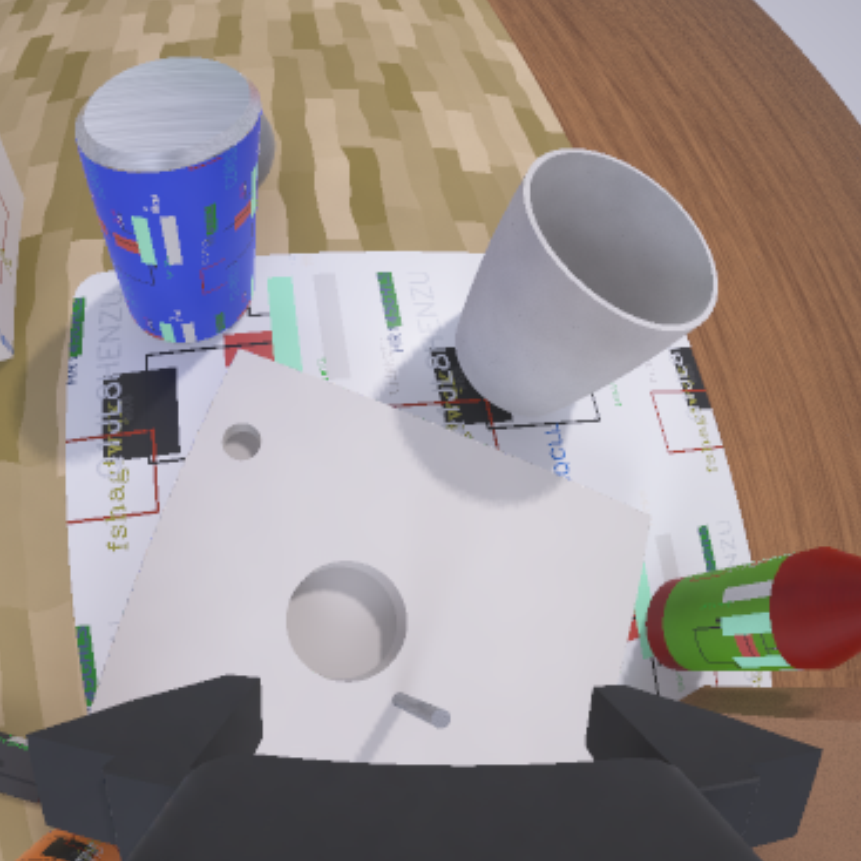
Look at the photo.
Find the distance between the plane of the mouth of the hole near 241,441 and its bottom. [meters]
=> 0.011 m
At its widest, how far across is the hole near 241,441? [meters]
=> 0.016 m
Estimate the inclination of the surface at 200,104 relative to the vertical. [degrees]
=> 90 degrees
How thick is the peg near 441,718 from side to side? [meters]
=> 0.006 m
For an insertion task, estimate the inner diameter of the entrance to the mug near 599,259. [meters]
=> 0.087 m
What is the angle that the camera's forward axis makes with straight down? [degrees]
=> 26 degrees
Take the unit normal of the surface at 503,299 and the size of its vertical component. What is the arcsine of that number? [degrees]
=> 3 degrees
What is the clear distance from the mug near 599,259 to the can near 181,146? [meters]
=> 0.098 m
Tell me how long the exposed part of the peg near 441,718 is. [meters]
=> 0.056 m
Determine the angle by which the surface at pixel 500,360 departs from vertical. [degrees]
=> 6 degrees
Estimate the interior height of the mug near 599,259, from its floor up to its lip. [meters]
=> 0.101 m
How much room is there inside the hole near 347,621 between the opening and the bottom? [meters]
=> 0.020 m
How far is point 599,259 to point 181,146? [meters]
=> 0.206 m
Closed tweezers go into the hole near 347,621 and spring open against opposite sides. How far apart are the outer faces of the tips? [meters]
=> 0.048 m
